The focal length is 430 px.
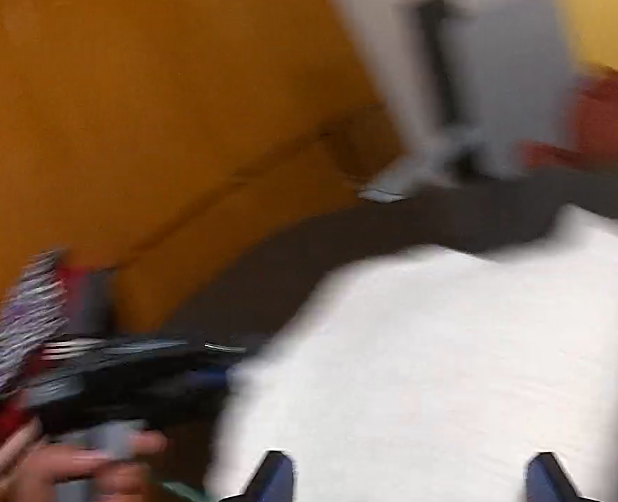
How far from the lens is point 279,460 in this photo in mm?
109

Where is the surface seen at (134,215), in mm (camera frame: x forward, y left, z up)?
(1082, 465, 109)

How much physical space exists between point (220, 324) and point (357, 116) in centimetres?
108.5

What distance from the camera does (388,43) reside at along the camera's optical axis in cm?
155.6

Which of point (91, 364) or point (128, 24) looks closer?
point (91, 364)

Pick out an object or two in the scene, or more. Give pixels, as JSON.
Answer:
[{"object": "white sweater", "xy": [467, 384]}]

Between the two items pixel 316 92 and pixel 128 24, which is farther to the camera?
pixel 316 92

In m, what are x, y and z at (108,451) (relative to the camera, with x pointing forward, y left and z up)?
(0.223, 0.129, -0.111)

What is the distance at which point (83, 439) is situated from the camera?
0.737 feet

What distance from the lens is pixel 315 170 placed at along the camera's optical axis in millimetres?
1385

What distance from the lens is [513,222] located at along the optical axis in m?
0.415

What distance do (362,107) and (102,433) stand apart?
1441 mm

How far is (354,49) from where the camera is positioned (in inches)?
57.96

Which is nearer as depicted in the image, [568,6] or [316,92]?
[568,6]

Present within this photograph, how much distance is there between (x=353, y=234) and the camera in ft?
2.099

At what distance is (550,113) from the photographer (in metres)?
0.991

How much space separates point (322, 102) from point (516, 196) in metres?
1.049

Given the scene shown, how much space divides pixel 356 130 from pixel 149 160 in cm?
71.7
